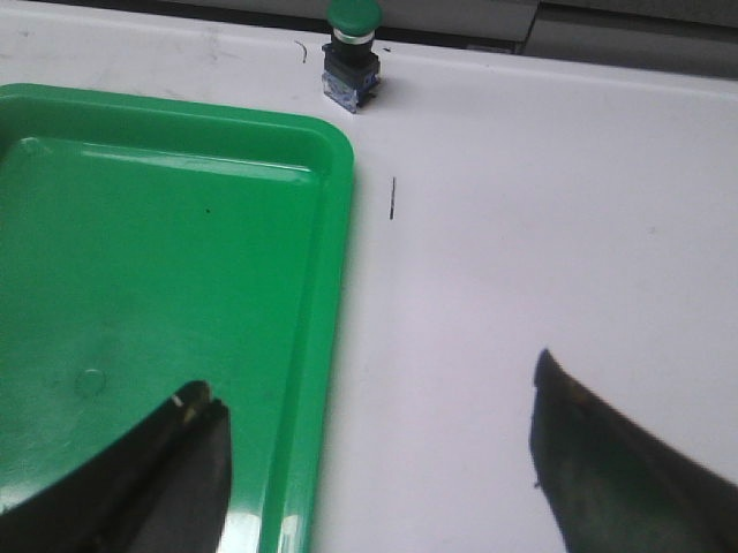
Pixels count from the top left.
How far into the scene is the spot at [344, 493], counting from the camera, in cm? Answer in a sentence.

Relative to the camera, the spot at [344, 493] sits at a depth of 29.9 cm.

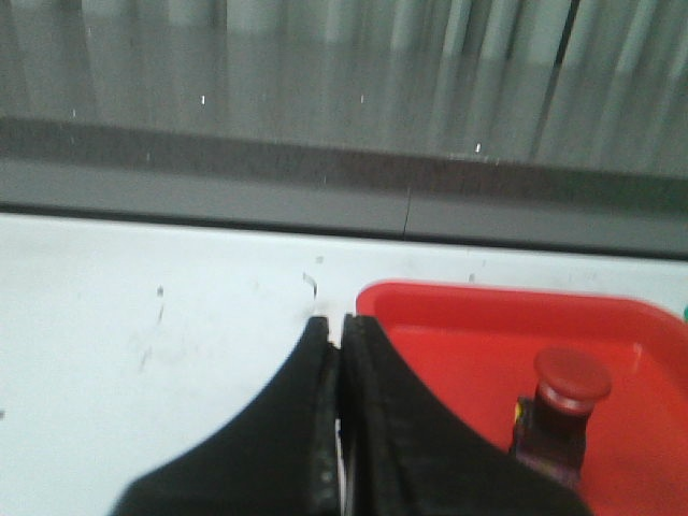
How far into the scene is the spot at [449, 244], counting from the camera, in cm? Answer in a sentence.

Relative to the camera, the spot at [449, 244] sits at a depth of 56.5 cm.

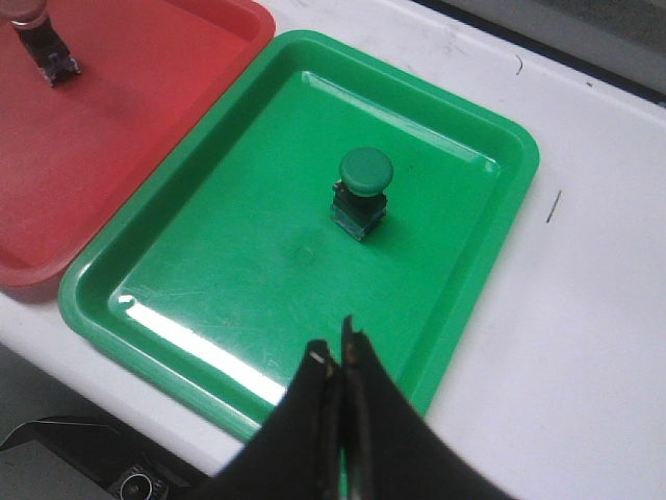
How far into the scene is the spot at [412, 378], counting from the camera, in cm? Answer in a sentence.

Relative to the camera, the spot at [412, 378] sits at a depth of 34.8 cm.

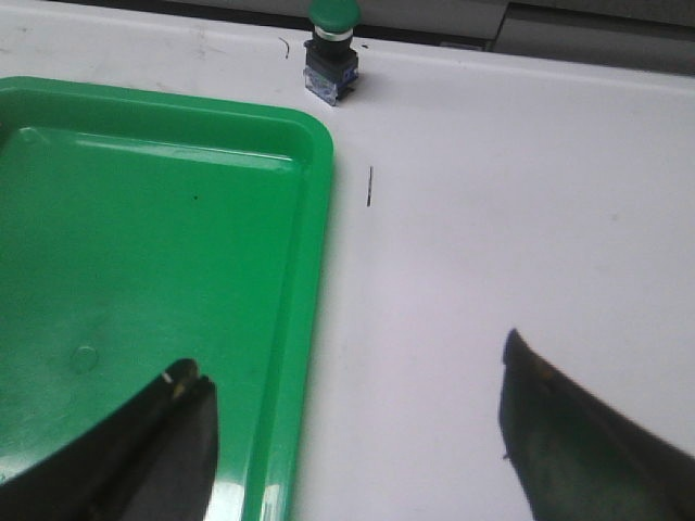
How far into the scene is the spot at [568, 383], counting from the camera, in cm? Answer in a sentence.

Relative to the camera, the spot at [568, 383] sits at a depth of 9.5 cm.

